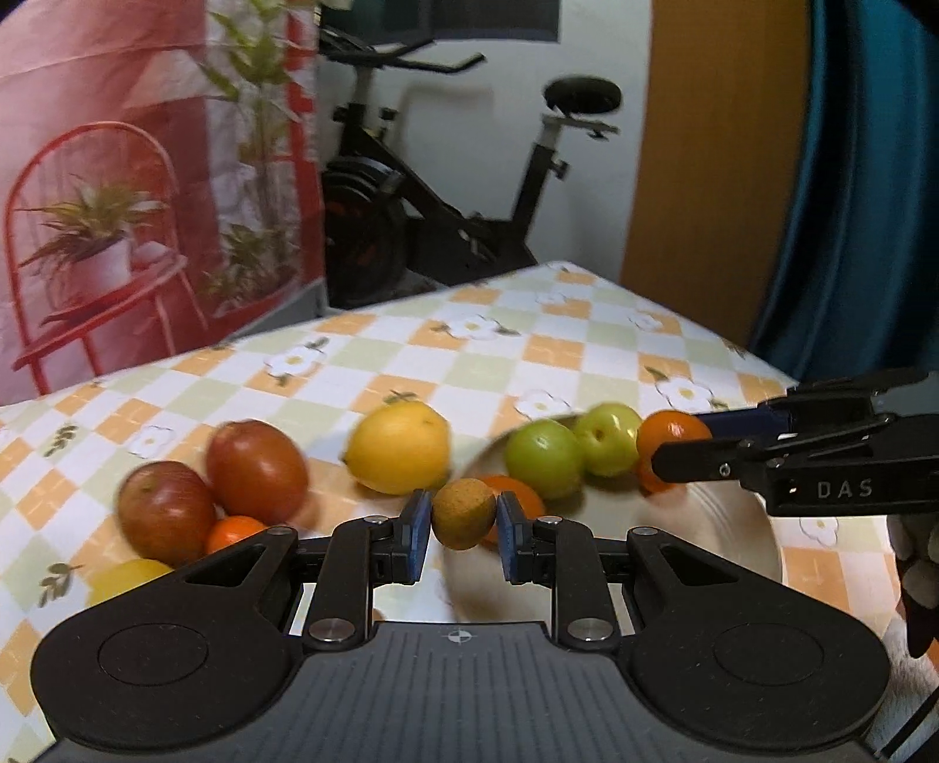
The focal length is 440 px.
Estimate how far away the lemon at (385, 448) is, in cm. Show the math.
True span ≈ 6.6 cm
Edge pixels: (342, 457), (451, 436)
Span in pixels = sqrt((451 - 342)^2 + (457 - 436)^2) = 111 px
Depth = focal length * true span / span in pixels = 440 * 6.6 / 111 = 26.2 cm
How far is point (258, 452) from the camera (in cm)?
22.3
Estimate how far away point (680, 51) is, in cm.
52.9
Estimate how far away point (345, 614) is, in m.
0.063
